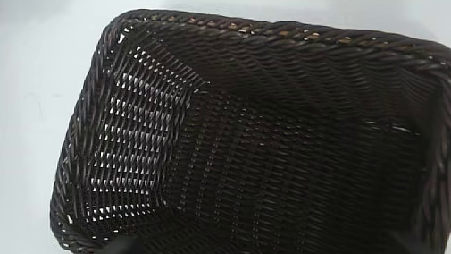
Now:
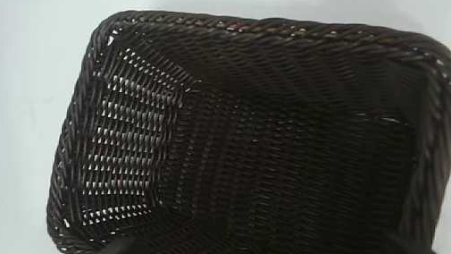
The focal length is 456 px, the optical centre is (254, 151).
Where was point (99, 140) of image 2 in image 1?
[106, 137]
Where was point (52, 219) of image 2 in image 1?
[55, 214]
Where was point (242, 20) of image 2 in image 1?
[255, 22]
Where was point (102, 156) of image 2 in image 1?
[108, 154]
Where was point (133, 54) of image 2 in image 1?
[143, 52]
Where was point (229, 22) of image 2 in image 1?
[242, 24]
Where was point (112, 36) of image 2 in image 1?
[123, 34]
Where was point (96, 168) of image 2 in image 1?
[102, 165]
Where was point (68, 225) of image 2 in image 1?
[71, 222]
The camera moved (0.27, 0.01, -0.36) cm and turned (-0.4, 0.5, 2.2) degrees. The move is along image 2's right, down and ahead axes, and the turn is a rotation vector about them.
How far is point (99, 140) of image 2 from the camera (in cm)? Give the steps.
In image 1: (106, 137)
Lens distortion: small
With the camera's turn undone = (106, 137) rotated by (0.4, -0.5, -2.2) degrees = (101, 140)
Disparity in x = 101 - 99 = 2 px, too small to triangulate
Depth by eye ≈ 38.5 cm
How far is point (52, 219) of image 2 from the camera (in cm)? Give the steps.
In image 1: (55, 214)
Lens distortion: small
With the camera's turn undone = (55, 214) rotated by (0.4, -0.5, -2.2) degrees = (53, 219)
Disparity in x = 53 - 52 = 1 px, too small to triangulate
Depth by eye ≈ 36.6 cm
